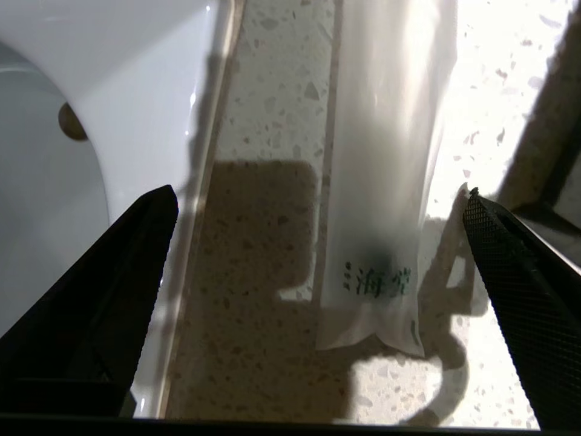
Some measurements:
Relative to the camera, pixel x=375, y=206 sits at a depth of 4.9 inches.
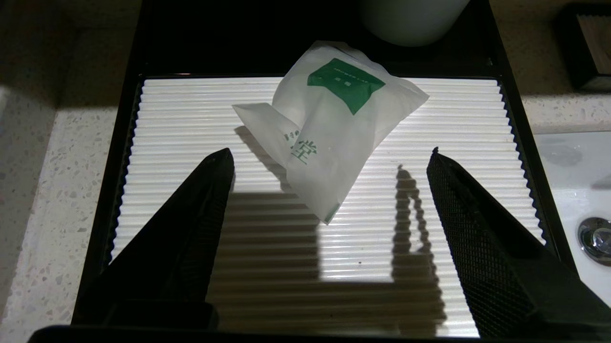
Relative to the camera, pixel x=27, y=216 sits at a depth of 8.0 inches.
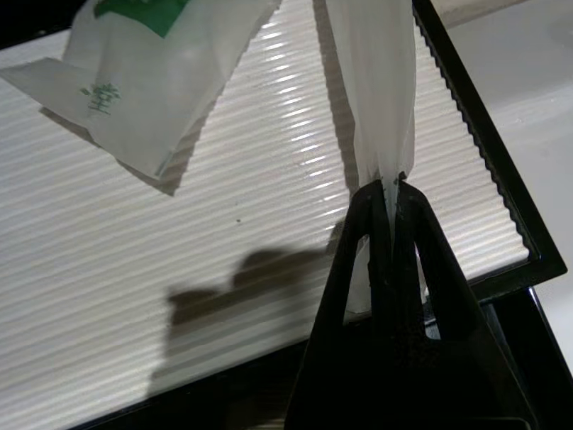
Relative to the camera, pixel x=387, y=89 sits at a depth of 5.6 inches.
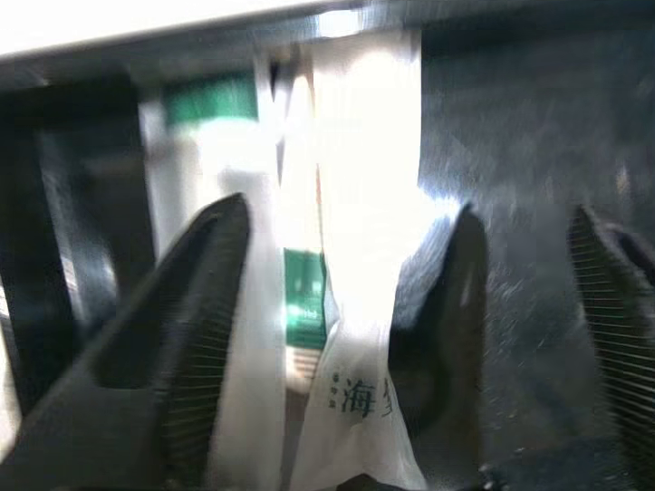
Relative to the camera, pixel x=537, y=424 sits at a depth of 7.4 inches.
